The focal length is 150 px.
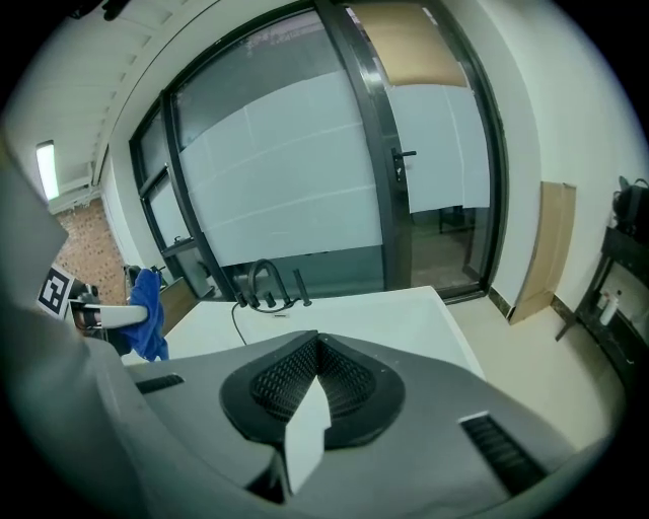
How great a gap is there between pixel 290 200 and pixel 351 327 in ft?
2.81

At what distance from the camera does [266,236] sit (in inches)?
44.52

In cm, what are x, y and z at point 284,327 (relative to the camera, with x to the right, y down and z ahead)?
(-20.2, 35.4, 73.2)

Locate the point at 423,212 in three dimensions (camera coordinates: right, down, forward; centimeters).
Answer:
(64.1, -30.0, 86.2)

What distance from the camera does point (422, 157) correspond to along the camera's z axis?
2.298ft

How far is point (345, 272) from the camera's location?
1.17 m

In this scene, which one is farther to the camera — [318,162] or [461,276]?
[461,276]

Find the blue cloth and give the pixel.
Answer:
[150,316]

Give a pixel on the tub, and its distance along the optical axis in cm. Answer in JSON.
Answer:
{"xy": [406, 310], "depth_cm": 57.8}

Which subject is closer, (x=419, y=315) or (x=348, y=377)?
(x=348, y=377)

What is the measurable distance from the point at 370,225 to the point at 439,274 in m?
0.72

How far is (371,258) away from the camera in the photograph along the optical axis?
1079 millimetres

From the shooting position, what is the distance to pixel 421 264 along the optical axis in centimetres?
104.6

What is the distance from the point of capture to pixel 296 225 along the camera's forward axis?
105.2 centimetres

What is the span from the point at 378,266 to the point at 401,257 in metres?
0.18

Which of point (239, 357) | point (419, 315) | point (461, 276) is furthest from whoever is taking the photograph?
point (461, 276)

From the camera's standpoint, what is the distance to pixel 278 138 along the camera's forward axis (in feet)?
2.63

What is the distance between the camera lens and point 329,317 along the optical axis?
66.3 cm

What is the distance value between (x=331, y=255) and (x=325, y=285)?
281 millimetres
